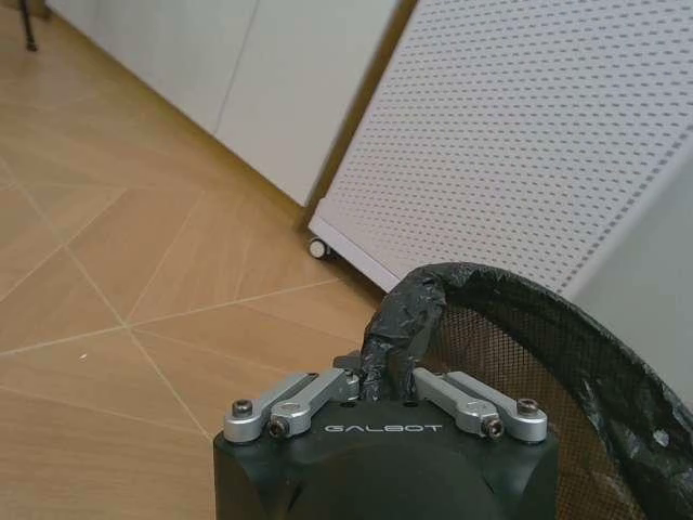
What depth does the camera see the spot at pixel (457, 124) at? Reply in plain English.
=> The spot at pixel (457, 124) appears at a camera distance of 813 millimeters.
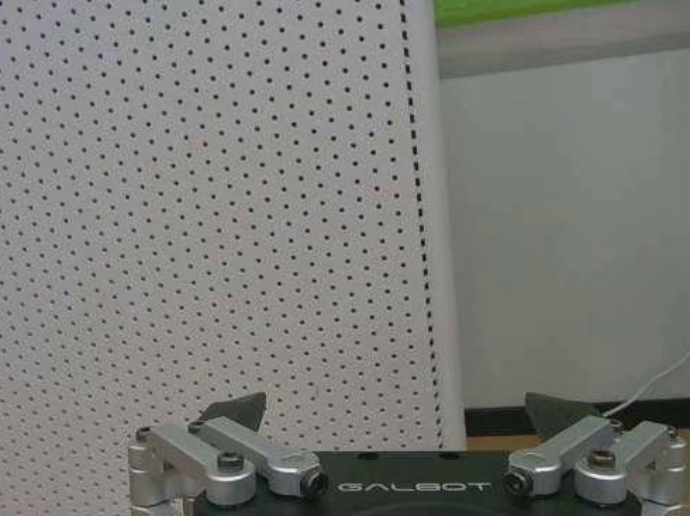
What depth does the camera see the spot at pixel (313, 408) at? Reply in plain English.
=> The spot at pixel (313, 408) appears at a camera distance of 557 millimeters.
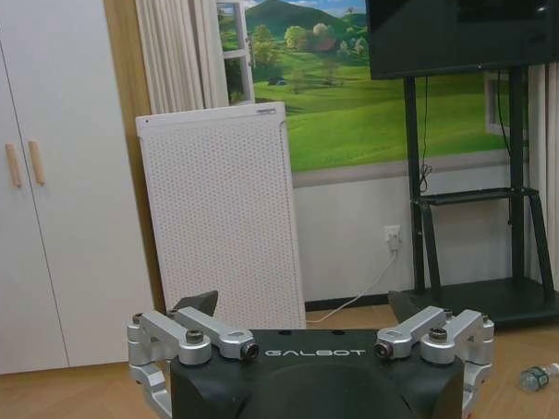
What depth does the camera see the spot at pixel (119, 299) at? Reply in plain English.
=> The spot at pixel (119, 299) appears at a camera distance of 1489 millimeters.
